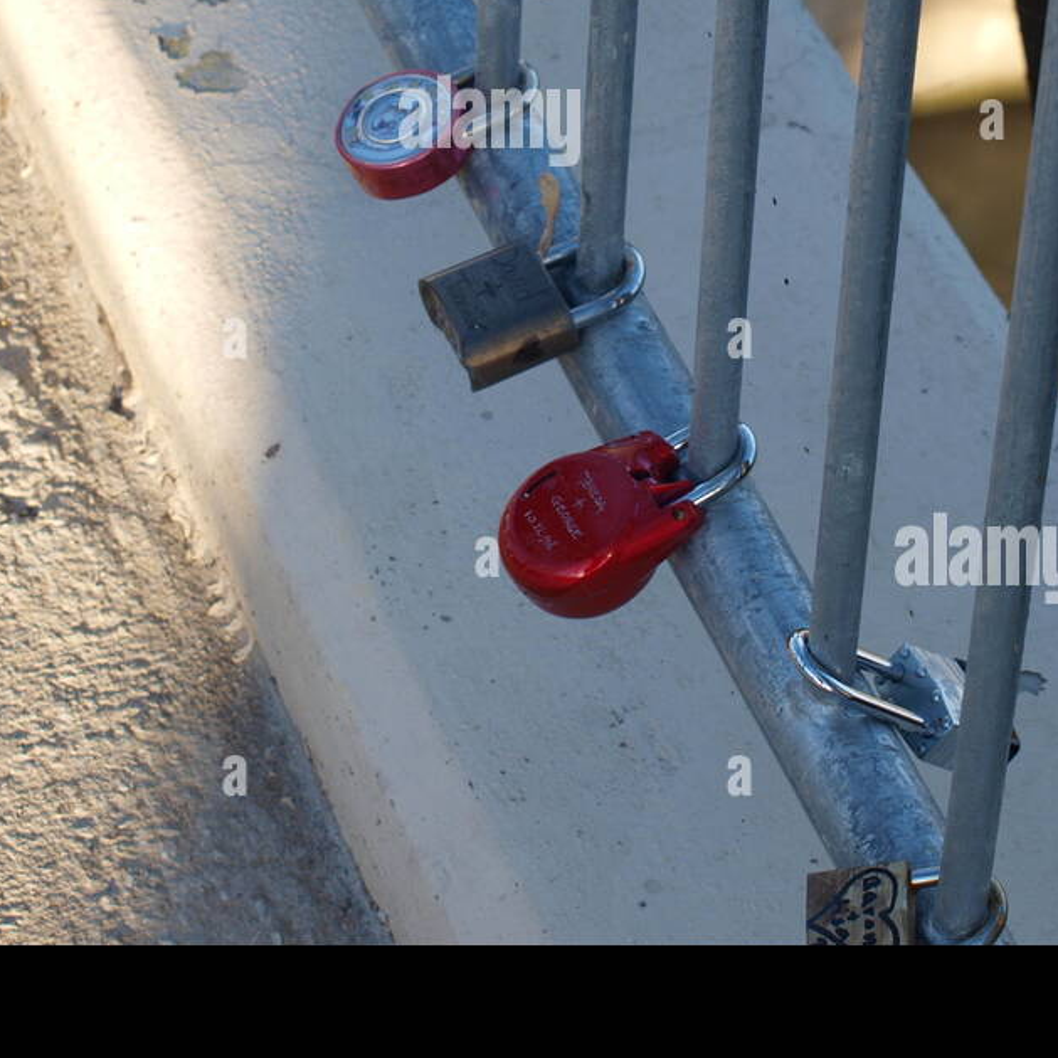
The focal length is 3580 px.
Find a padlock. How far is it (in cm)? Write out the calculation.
Pixel: (606, 520)
Edges: (510, 574), (752, 439)
Size in pixels = √((752 − 510)² + (574 − 439)²) = 277 px
Real size ≈ 7.6 cm
Depth = focal length × real size ÷ size in pixels = 3580 × 7.6 ÷ 277 = 98.2 cm
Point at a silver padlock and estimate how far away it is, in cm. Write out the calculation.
Pixel: (905, 693)
Edges: (788, 651), (1020, 732)
Size in pixels = √((1020 − 788)² + (732 − 651)²) = 246 px
Real size ≈ 6.5 cm
Depth = focal length × real size ÷ size in pixels = 3580 × 6.5 ÷ 246 = 94.6 cm
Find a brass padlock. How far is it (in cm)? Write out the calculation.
Pixel: (517, 310)
Edges: (436, 323), (640, 290)
Size in pixels = √((640 − 436)² + (323 − 290)²) = 207 px
Real size ≈ 5.8 cm
Depth = focal length × real size ÷ size in pixels = 3580 × 5.8 ÷ 207 = 100.3 cm
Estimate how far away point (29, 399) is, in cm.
126.9
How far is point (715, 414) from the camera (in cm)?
97.1
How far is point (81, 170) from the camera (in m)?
1.289
